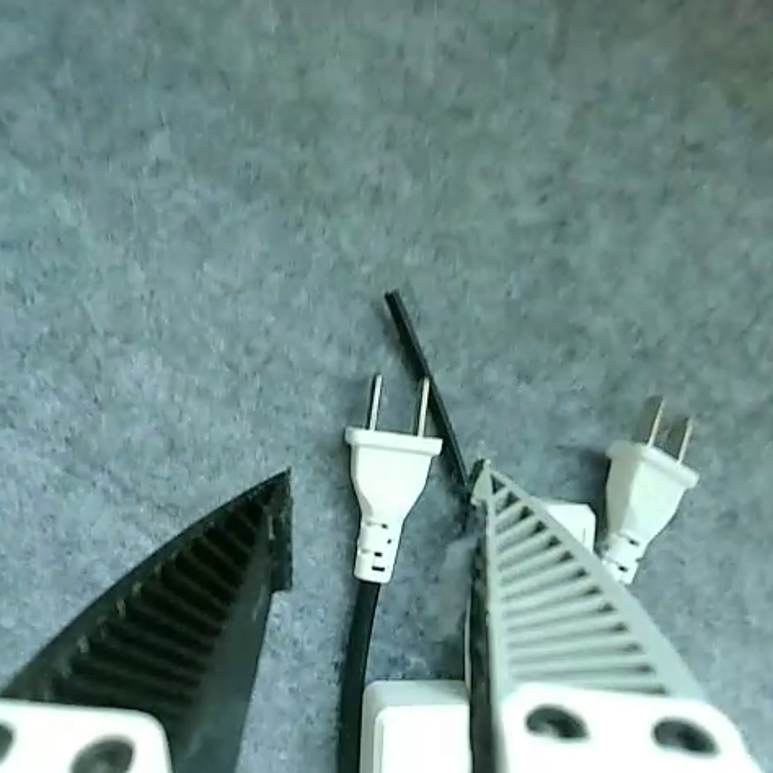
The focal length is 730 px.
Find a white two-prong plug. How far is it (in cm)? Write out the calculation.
Location: (390, 460)
Edges: (352, 481), (427, 476)
Size in the image = √((427 − 352)² + (481 − 476)²) = 75 px
Physical size ≈ 1.8 cm
Distance from the camera = focal length × physical size / size in the image = 730 × 1.8 / 75 = 17.5 cm
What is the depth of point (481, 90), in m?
0.20
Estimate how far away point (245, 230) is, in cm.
18.9
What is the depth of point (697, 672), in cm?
20.0
